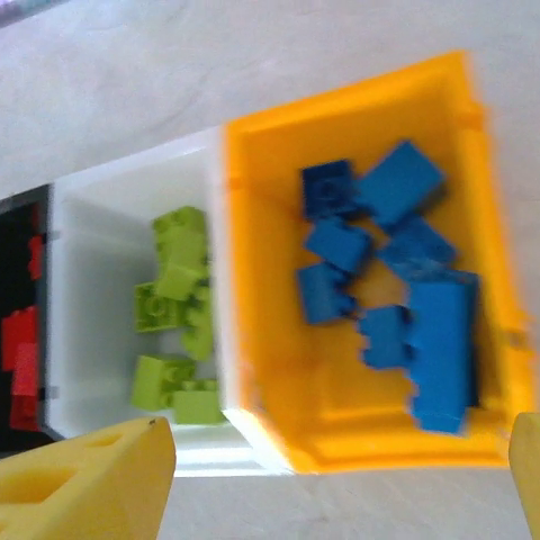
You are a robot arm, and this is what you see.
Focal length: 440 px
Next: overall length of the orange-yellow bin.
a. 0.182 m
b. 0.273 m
a. 0.182 m
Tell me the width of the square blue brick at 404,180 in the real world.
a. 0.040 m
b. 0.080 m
a. 0.040 m
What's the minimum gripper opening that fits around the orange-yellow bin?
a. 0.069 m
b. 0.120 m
b. 0.120 m
